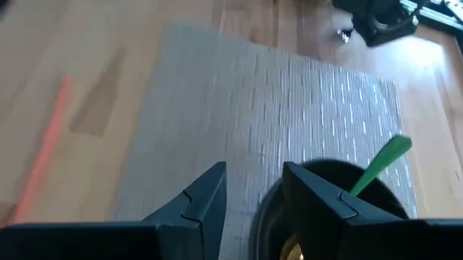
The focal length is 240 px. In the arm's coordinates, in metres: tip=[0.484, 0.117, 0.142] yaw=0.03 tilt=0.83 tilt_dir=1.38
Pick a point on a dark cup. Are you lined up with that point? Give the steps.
Dark cup: pixel (270, 232)
Going straight down, the gripper lands at: (212, 209)
Error right in the picture ≈ 0.055 m
Error up in the picture ≈ -0.022 m
Picture right, in the arm's axes = (cos(yaw), sin(yaw)) = (cos(0.03), sin(0.03)) = (1.000, 0.030)
Picture up, in the arm's axes = (-sin(yaw), cos(yaw)) = (-0.030, 1.000)
Move = error right × picture right + error up × picture up = 0.055 × (1.000, 0.030) + (-0.022) × (-0.030, 1.000) = (0.056, -0.020) m
New position = tip + move = (0.484, 0.117) + (0.056, -0.020) = (0.540, 0.097) m
Distance to move = √(0.056² + (-0.020)²) = 0.059 m
Lined up (within 0.02 m)? 0.059 ≥ 0.02, so no
